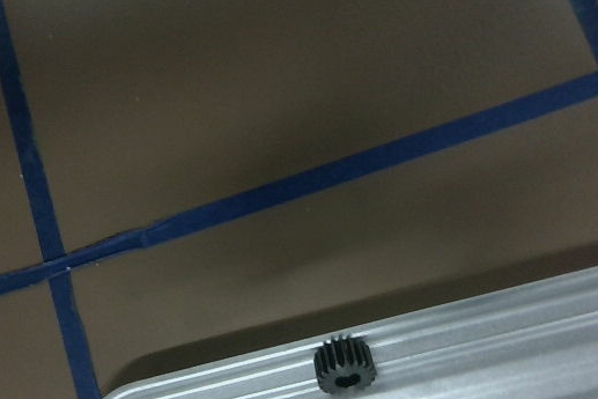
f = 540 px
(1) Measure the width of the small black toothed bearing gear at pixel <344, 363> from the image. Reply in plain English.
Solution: To fit around the small black toothed bearing gear at pixel <344, 363>, the fingers should spread 2 cm.
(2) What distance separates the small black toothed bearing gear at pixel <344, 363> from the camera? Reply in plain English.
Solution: As far as I can tell, the small black toothed bearing gear at pixel <344, 363> is 19 cm from the camera.
